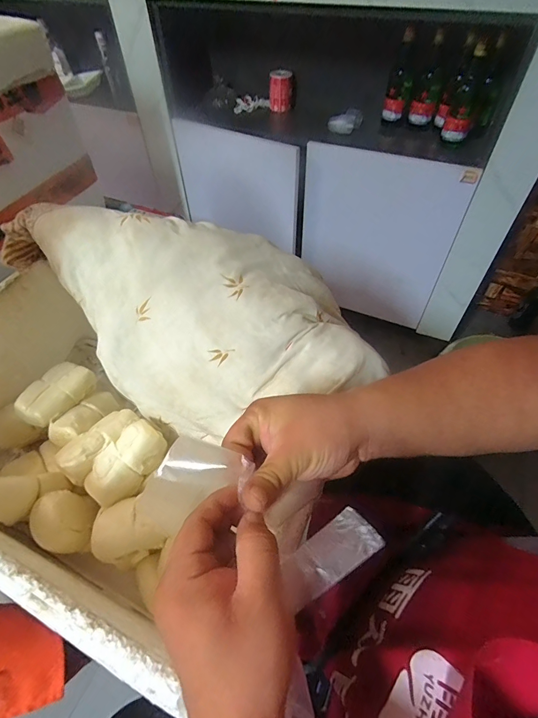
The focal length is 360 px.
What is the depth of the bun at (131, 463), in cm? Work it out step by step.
Endpoints: (92, 498), (161, 433)
Physical size ≈ 12.0 cm
Size in pixels = √((161 − 92)² + (498 − 433)²) = 95 px
Depth = focal length × physical size ÷ size in pixels = 360 × 12.0 ÷ 95 = 45.5 cm
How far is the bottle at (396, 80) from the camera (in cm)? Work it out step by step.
Endpoints: (414, 26), (388, 123)
Physical size ≈ 23.8 cm
Size in pixels = √((414 − 388)² + (123 − 26)²) = 100 px
Depth = focal length × physical size ÷ size in pixels = 360 × 23.8 ÷ 100 = 85.7 cm
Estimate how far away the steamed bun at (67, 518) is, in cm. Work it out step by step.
Endpoints: (28, 516), (96, 516)
Physical size ≈ 8.2 cm
Size in pixels = 96 − 28 = 68 px
Depth = focal length × physical size ÷ size in pixels = 360 × 8.2 ÷ 68 = 43.4 cm
